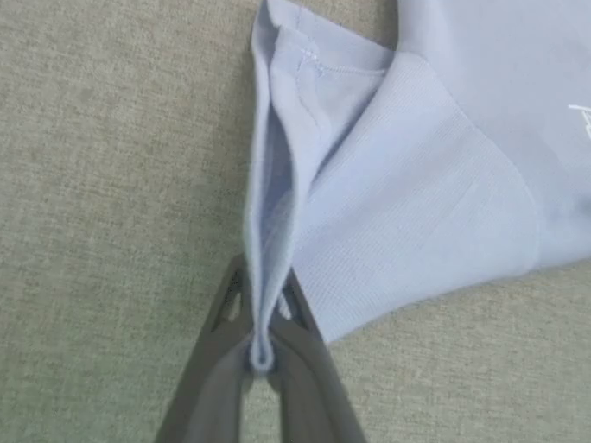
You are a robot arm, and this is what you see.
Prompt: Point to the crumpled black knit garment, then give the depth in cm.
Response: crumpled black knit garment not visible

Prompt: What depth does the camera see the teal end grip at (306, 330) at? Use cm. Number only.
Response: not in the image

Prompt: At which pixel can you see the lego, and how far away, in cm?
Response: can't see any lego

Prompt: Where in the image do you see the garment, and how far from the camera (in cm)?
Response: (471, 157), 18.3 centimetres

